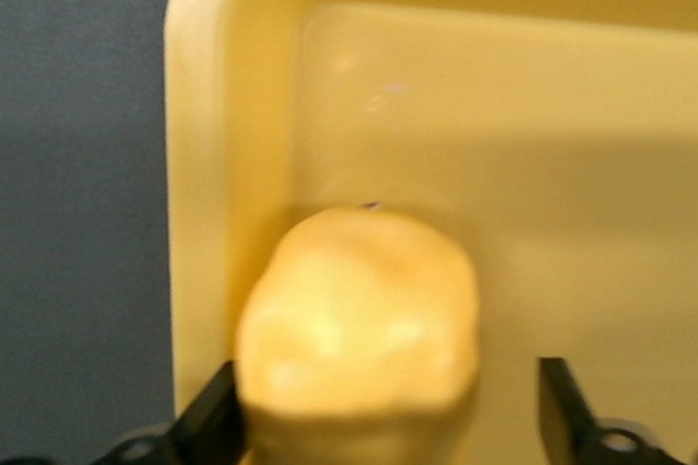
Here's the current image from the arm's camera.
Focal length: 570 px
Query: How far left or right of the fingertips is the yellow-tan potato near <358, 343>? In cm, please.
Result: left by 0.4
Query: How far left or right of the fingertips is the tray near <617, 199>? In cm, please.
Result: right by 6.4
Query: camera view, up or down, to get the fingers pointed at the tray near <617, 199>
Result: up
